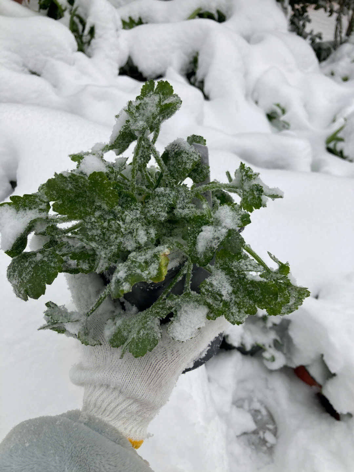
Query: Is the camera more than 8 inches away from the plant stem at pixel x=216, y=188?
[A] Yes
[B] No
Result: [A]
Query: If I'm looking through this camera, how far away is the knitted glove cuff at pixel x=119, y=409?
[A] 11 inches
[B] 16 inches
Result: [B]
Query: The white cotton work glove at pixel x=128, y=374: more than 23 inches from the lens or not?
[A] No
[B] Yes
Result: [A]
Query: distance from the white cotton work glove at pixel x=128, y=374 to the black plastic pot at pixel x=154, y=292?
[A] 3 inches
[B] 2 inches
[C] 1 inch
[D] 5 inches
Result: [A]
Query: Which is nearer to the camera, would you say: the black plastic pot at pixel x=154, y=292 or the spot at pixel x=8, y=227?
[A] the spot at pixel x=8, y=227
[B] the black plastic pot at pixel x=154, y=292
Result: [A]
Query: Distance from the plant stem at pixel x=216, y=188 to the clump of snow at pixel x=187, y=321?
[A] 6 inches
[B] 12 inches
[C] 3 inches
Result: [A]
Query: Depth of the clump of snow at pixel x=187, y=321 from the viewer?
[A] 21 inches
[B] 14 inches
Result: [B]
